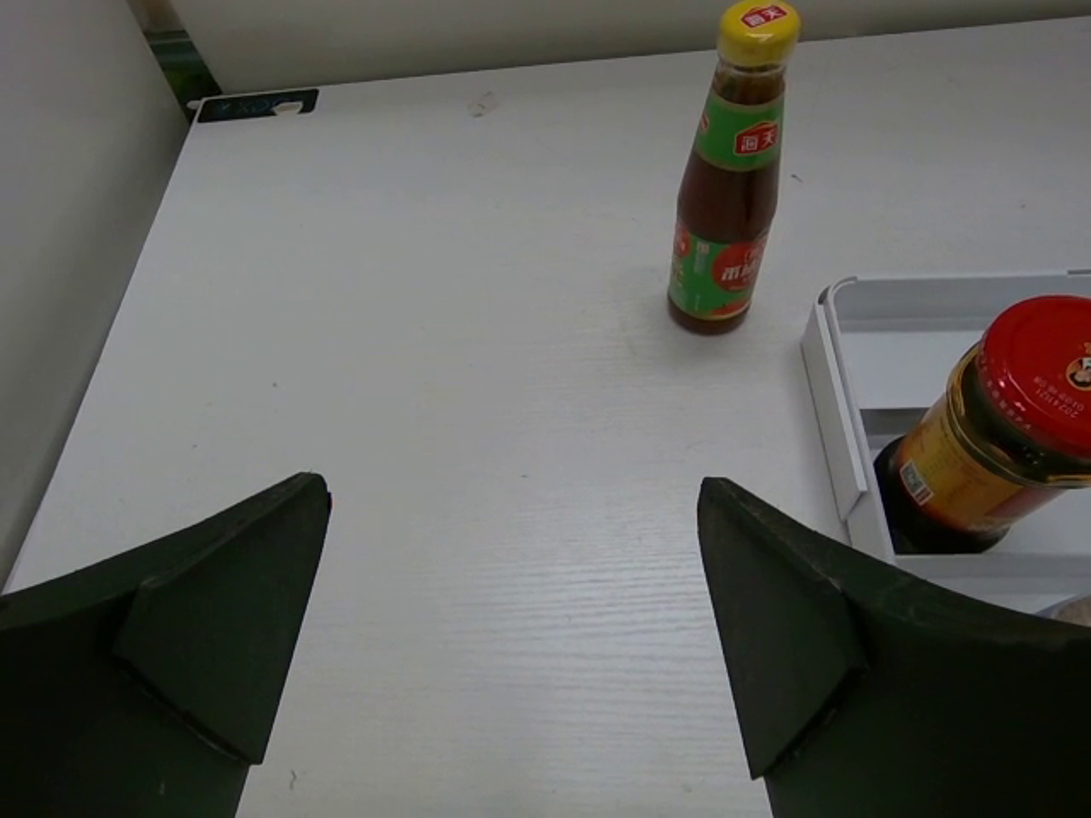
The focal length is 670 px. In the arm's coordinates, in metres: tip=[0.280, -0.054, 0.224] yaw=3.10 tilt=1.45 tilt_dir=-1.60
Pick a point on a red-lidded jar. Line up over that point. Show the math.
Red-lidded jar: pixel (1001, 443)
Spot straight below the gripper: (551, 680)
Error right in the picture: about 0.171 m
Error up in the picture: about 0.056 m
Picture right, in the arm's axes = (cos(yaw), sin(yaw)) = (cos(3.10), sin(3.10)) = (-0.999, 0.042)
Picture up, in the arm's axes = (-sin(yaw), cos(yaw)) = (-0.042, -0.999)
Move = error right * picture right + error up * picture up = 0.171 * (-0.999, 0.042) + 0.056 * (-0.042, -0.999) = (-0.173, -0.049) m
Target = tip + move = (0.280, -0.054) + (-0.173, -0.049) = (0.107, -0.103) m
Length of the move = sqrt((-0.173)^2 + (-0.049)^2) = 0.180 m
Already lined up (within 0.02 m)? 0.180 >= 0.02, so no
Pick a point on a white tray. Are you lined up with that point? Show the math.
White tray: pixel (883, 339)
Spot straight below the gripper: (551, 680)
Error right in the picture: about 0.203 m
Error up in the picture: about 0.190 m
Picture right, in the arm's axes = (cos(yaw), sin(yaw)) = (cos(3.10), sin(3.10)) = (-0.999, 0.042)
Picture up, in the arm's axes = (-sin(yaw), cos(yaw)) = (-0.042, -0.999)
Move = error right * picture right + error up * picture up = 0.203 * (-0.999, 0.042) + 0.190 * (-0.042, -0.999) = (-0.211, -0.181) m
Target = tip + move = (0.280, -0.054) + (-0.211, -0.181) = (0.069, -0.235) m
Length of the move = sqrt((-0.211)^2 + (-0.181)^2) = 0.278 m
Lined up (within 0.02 m)? 0.278 >= 0.02, so no
